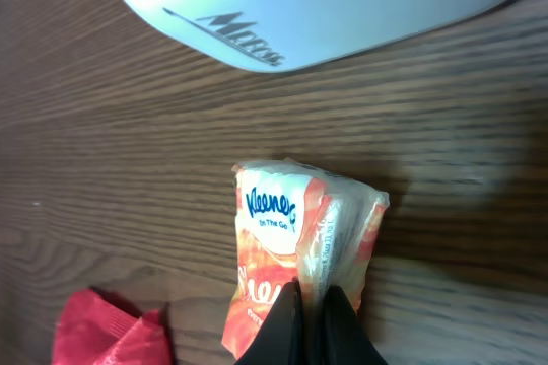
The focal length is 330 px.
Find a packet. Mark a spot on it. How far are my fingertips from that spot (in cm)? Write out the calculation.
Where the fingertips would meet: pixel (317, 301), depth ≈ 9.5 cm
Packet: pixel (307, 218), depth ≈ 9.0 cm
Forward = object depth − fingertip depth = 9.0 − 9.5 = -0.5 cm
Right of the fingertips ≈ -0.2 cm
Down from the fingertips ≈ -2.5 cm
Distance = √(forward² + right² + down²) = √((-0.5)² + (-0.2)² + (-2.5)²) = 2.6 cm
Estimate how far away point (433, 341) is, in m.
0.105
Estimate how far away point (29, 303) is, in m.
0.277
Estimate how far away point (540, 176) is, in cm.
8.6
